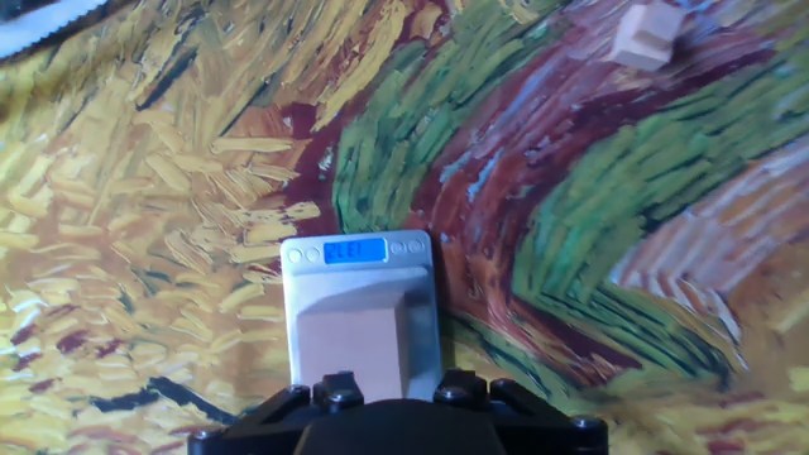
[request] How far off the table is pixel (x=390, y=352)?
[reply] about 0.075 m
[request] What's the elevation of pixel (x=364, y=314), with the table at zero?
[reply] about 0.074 m
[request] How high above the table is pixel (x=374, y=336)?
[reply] about 0.075 m
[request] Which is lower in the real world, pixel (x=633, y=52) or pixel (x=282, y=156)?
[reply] pixel (x=282, y=156)
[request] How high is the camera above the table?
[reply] about 0.389 m
